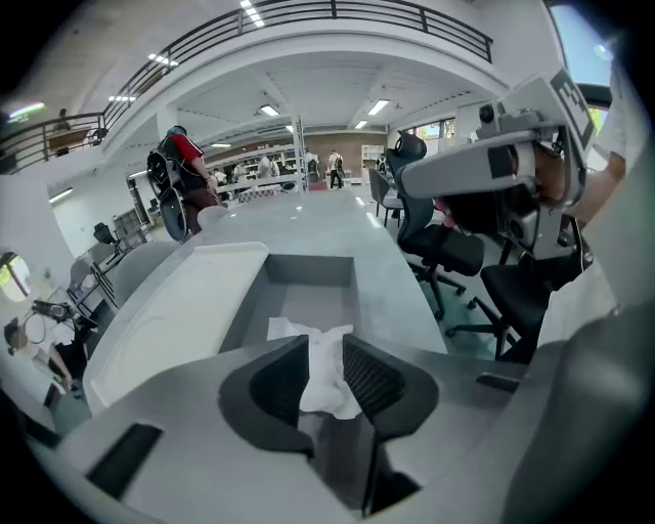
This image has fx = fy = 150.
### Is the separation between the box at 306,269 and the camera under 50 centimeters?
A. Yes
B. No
A.

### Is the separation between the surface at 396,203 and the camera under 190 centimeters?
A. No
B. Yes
B.

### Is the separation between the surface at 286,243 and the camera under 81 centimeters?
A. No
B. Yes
B.

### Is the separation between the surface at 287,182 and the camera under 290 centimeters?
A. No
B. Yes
B.

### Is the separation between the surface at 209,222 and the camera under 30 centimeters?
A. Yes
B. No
B.

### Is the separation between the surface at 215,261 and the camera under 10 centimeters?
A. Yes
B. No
B.

